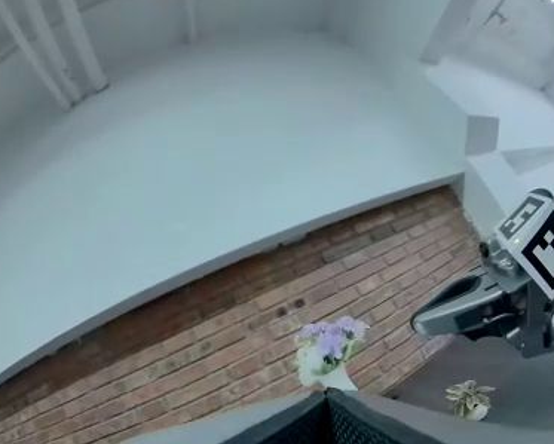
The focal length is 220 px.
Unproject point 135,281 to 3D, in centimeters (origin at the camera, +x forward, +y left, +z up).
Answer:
(67.6, 46.8, -17.2)

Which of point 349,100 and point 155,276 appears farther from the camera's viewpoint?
point 349,100

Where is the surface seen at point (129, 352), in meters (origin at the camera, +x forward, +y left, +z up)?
(0.672, 0.559, -0.438)

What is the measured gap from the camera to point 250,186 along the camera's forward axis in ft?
2.804

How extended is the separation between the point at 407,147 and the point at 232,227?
0.921m

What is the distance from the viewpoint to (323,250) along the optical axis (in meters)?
0.877

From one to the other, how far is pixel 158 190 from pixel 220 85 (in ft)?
2.339

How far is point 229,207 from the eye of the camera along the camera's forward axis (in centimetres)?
81.0

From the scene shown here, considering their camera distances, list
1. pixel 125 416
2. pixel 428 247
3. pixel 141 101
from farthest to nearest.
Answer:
pixel 141 101 → pixel 428 247 → pixel 125 416

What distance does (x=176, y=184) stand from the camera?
0.858m

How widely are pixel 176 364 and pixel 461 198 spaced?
158.8 centimetres

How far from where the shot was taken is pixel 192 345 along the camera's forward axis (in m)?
0.693

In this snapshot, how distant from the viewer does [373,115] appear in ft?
3.696

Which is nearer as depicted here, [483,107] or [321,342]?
[321,342]

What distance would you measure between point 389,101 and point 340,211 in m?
0.903

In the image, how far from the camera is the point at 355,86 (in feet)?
4.120

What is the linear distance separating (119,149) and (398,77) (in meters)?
1.533

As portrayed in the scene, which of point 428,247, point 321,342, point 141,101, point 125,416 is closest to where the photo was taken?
point 321,342

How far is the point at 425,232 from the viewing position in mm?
939

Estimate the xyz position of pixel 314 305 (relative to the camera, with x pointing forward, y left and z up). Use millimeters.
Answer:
(767, -132, -300)

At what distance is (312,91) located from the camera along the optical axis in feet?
3.888

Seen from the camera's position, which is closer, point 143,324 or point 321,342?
point 321,342

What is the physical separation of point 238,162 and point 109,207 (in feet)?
1.744
